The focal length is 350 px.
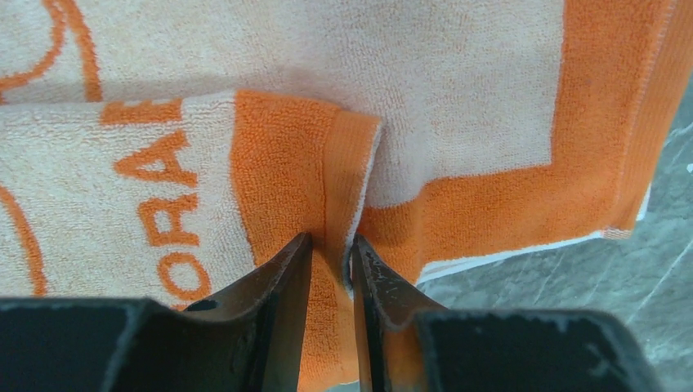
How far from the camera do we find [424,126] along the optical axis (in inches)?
5.92

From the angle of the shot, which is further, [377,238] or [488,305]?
[488,305]

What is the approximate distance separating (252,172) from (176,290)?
0.07m

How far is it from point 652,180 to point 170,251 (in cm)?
24.6

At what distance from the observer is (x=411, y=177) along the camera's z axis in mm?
155

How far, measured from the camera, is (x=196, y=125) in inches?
5.26

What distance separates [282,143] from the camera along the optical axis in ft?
0.46

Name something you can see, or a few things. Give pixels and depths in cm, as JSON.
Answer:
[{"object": "orange towel", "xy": [458, 98], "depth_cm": 14.9}]

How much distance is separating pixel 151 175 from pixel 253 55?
6.2 cm

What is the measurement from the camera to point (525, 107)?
154 mm

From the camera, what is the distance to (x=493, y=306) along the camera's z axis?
0.21 metres

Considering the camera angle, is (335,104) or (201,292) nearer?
(335,104)

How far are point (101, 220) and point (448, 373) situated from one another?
159 mm

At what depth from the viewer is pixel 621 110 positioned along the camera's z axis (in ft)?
0.52

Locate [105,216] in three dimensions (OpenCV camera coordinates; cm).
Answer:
(-9.9, 0.8, 14.5)

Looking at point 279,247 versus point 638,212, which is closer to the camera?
point 279,247

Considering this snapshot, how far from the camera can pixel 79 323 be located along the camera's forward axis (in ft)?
0.11

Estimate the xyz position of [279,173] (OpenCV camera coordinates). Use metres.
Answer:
(-0.027, -0.010, 0.145)
